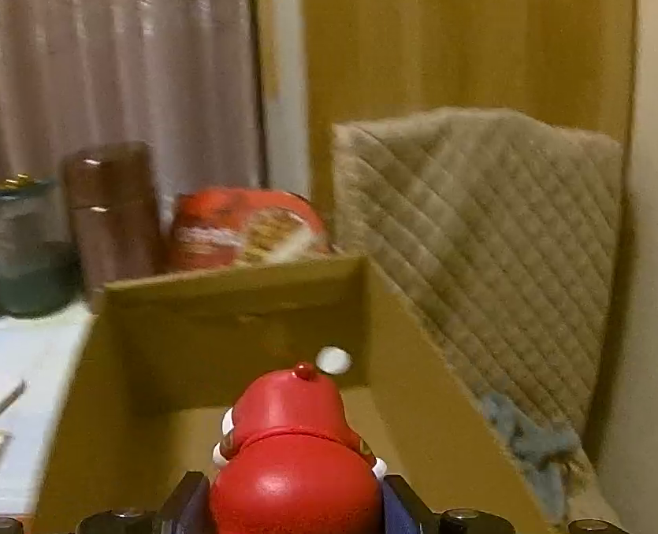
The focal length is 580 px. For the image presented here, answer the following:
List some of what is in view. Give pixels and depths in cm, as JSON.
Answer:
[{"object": "red figurine", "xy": [292, 495], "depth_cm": 11.5}, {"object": "quilted chair", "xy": [485, 228], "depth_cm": 76.6}]

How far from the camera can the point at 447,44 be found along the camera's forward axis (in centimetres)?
73.4

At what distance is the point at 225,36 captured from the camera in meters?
1.448

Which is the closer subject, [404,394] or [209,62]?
[404,394]

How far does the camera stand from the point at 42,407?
0.498 m

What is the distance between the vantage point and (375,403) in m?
0.492

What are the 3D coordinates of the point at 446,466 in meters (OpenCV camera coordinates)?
(0.069, 0.114, 0.325)

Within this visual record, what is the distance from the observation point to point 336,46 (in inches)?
28.13

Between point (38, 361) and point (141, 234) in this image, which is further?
point (141, 234)

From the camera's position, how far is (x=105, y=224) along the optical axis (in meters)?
0.629

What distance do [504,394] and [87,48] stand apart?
1273mm

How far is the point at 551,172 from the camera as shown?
2.484ft

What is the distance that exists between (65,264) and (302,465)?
648 millimetres

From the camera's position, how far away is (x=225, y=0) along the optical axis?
140.6 cm

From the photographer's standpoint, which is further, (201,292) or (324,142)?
(324,142)

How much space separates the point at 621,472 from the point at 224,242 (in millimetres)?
755

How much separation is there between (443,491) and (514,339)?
523 mm

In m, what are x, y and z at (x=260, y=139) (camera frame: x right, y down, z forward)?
(-0.174, -0.336, 1.515)
